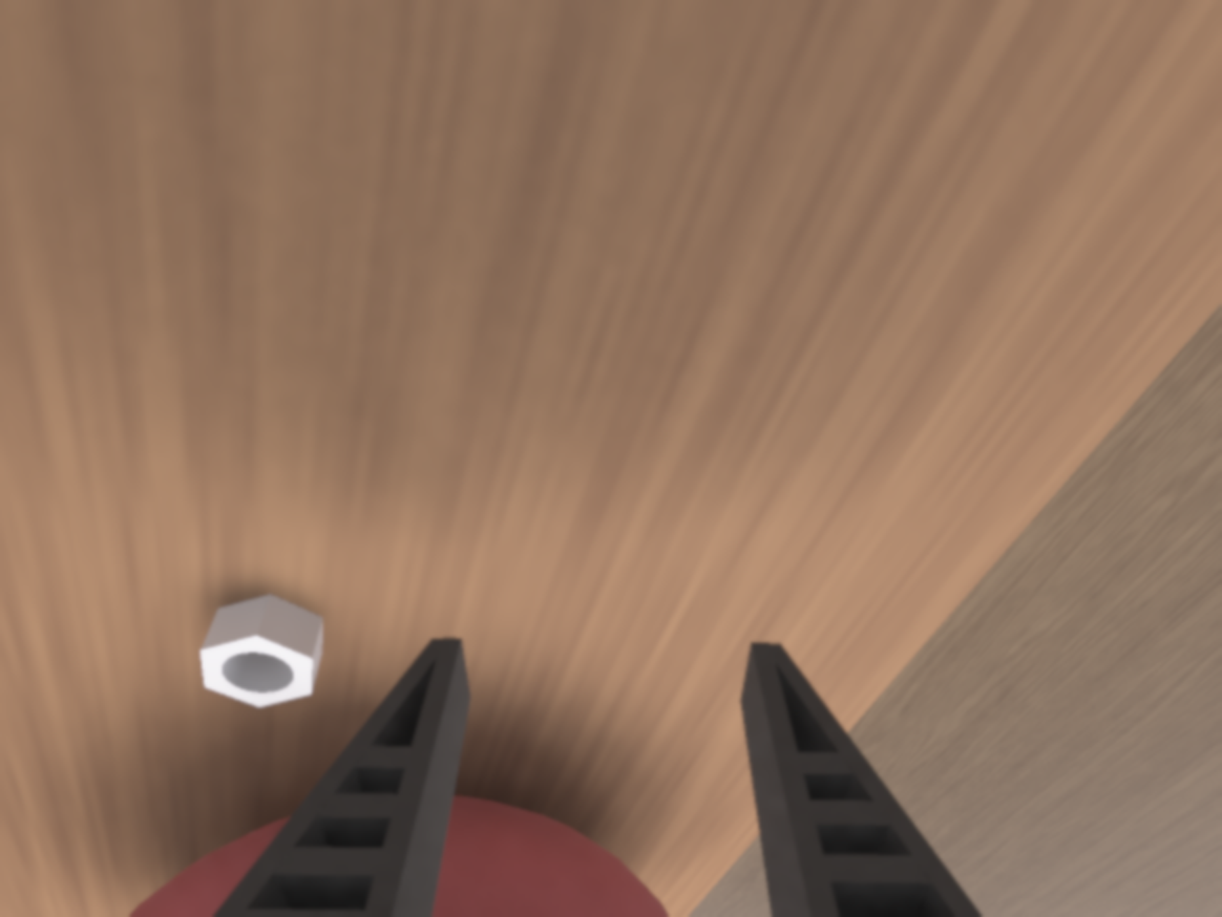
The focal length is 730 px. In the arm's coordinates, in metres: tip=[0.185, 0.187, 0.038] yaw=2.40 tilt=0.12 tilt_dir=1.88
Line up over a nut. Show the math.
Nut: pixel (264, 633)
Where the gripper would land: (591, 535)
Error right in the image ~ -0.061 m
Error up in the image ~ -0.011 m
Image right, in the arm's axes = (cos(yaw), sin(yaw)) = (cos(2.40), sin(2.40)) = (-0.737, 0.675)
Image up, in the arm's axes = (-sin(yaw), cos(yaw)) = (-0.675, -0.737)
Move = error right * image right + error up * image up = -0.061 * (-0.737, 0.675) + (-0.011) * (-0.675, -0.737) = (0.052, -0.033) m
Goal = tip + move = (0.185, 0.187) + (0.052, -0.033) = (0.237, 0.154) m
Length of the move = sqrt(0.052**2 + (-0.033)**2) = 0.062 m
Lined up before the move (within 0.02 m)? 0.062 >= 0.02, so no
